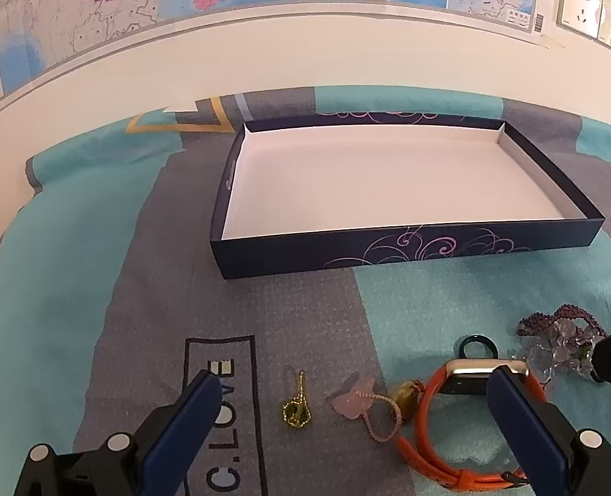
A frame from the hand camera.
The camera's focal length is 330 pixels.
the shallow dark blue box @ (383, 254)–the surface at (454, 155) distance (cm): 18.0
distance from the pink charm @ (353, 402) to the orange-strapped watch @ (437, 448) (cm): 4.5
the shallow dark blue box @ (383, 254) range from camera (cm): 19.9
